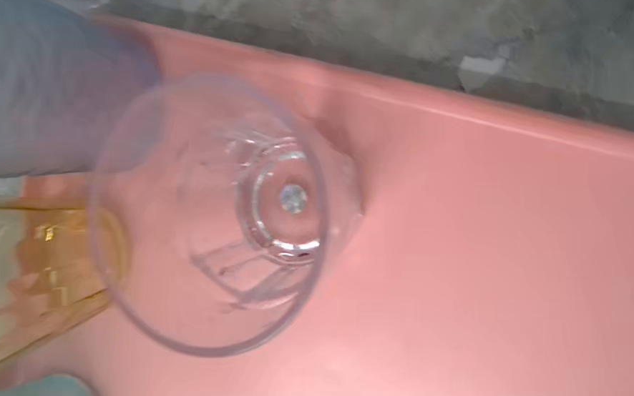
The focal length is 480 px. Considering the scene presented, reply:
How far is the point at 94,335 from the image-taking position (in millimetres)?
279

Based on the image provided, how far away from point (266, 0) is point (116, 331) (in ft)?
0.61

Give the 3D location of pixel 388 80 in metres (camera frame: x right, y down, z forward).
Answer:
(0.035, -0.051, 0.224)

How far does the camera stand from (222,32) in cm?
25.1

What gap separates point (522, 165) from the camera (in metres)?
0.21

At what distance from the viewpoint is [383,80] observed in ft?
0.74

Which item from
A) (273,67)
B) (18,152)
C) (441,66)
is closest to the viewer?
(18,152)

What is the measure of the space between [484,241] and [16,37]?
20.1 centimetres

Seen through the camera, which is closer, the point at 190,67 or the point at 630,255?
the point at 630,255

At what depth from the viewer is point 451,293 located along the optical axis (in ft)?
0.73

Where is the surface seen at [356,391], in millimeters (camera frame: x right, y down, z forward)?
(21, 89, 237)

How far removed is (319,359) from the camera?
0.792 ft

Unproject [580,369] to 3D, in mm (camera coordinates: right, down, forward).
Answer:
(118, 71, 207)

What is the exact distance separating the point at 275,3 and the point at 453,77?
95mm

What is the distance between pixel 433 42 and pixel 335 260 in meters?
0.11

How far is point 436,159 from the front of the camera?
221 millimetres

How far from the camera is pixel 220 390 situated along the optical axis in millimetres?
258

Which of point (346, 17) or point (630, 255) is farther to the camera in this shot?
point (346, 17)

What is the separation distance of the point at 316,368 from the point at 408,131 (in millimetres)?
118

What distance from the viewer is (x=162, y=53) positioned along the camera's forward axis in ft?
0.85

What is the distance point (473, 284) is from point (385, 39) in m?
0.12

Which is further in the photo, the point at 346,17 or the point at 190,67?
the point at 190,67

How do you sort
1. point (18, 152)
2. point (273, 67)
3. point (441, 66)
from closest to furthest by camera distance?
point (18, 152), point (441, 66), point (273, 67)
